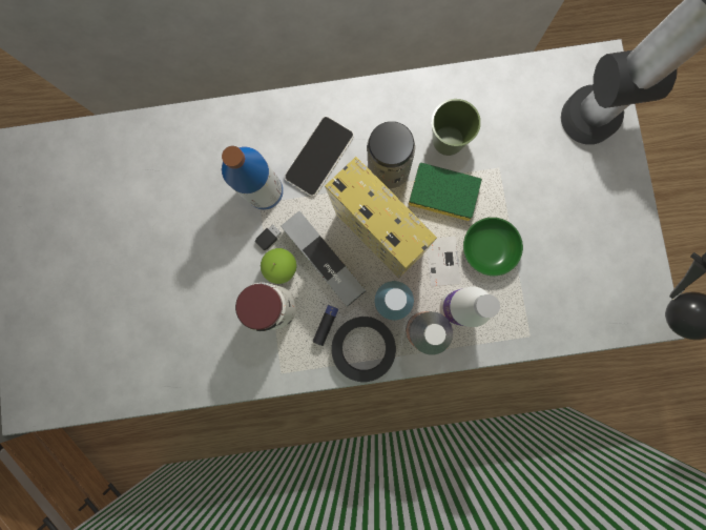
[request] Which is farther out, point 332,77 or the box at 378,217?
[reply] Point 332,77.
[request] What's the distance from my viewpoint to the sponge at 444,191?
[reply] 80.3 cm.
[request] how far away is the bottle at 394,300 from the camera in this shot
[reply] 62.9 cm.
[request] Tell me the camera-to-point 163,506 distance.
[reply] 105.1 cm.
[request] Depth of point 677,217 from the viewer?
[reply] 140.7 cm.
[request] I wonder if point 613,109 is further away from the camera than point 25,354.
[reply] Nope.
